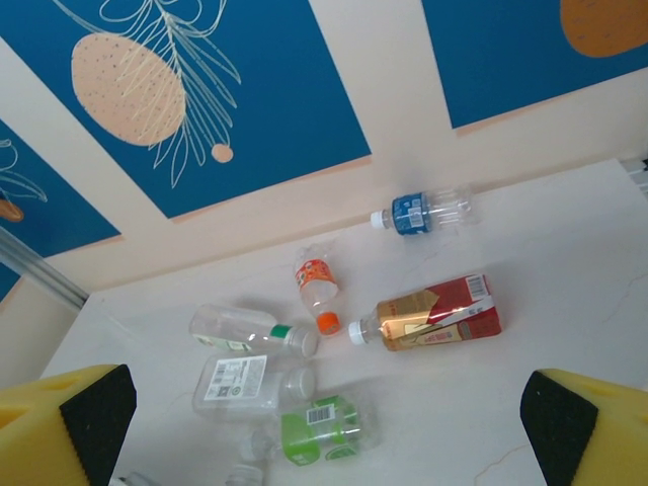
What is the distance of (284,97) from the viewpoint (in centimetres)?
57.3

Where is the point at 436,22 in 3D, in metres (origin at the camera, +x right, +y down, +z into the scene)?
(0.141, -0.270, 0.483)

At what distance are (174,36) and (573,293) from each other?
0.600 metres

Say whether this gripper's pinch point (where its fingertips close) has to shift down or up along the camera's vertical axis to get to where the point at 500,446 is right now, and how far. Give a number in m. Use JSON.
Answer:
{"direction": "down", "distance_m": 0.171}

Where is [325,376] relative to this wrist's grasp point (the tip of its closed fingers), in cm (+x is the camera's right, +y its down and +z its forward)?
(0.3, 14.6, 44.3)

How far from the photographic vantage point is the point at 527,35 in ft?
1.589

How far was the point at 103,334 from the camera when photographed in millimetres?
823

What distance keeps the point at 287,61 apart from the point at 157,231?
447mm

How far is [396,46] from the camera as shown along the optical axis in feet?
1.664

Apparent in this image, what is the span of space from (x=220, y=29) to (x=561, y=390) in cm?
56.0

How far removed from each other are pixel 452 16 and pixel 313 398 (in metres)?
0.509

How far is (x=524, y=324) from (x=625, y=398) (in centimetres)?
44.5

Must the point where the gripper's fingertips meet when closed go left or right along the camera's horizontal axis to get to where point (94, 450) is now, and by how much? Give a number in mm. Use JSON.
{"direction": "left", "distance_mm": 48}

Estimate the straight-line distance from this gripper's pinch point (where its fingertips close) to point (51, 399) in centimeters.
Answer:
5.6

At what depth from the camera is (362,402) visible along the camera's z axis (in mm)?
489

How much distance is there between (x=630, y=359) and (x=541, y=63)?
367 millimetres

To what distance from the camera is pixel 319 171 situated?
65.9 centimetres

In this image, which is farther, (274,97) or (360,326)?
(274,97)

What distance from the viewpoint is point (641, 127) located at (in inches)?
21.83

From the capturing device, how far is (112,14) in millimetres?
510

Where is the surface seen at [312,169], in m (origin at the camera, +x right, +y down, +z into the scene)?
(-0.016, -0.121, 0.657)

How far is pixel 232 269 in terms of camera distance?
788 millimetres

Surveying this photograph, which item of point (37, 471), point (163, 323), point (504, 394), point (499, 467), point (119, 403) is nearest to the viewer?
point (37, 471)

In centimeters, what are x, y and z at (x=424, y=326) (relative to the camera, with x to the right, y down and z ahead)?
(12.0, 9.7, 46.4)

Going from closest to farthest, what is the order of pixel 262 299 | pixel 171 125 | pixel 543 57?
pixel 543 57 → pixel 171 125 → pixel 262 299

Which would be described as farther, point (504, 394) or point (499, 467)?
point (504, 394)

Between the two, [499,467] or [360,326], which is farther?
[360,326]
